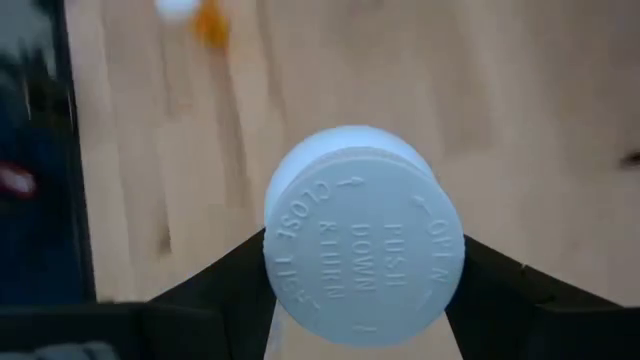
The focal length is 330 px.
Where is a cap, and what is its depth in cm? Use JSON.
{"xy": [362, 235], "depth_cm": 8.2}
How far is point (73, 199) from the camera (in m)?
0.350
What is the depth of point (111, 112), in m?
0.357
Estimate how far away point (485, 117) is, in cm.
30.3
